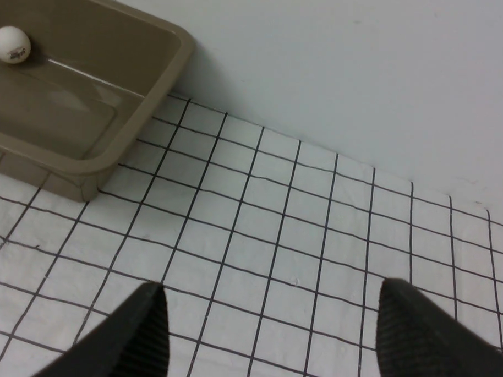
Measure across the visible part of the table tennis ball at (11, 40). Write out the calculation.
Physical size ≈ 4.0 cm
Edges: (11, 26), (11, 63)
Size in pixels = 63 - 26 = 37 px
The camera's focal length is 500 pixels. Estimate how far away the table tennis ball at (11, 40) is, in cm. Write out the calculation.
Depth = focal length · physical size / size in pixels = 500 · 4.0 / 37 = 54.1 cm
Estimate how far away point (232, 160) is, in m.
0.571
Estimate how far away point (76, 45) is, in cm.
58.4
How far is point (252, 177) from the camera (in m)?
0.564
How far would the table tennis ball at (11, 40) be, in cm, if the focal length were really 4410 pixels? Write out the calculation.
Depth = focal length · physical size / size in pixels = 4410 · 4.0 / 37 = 476.8 cm
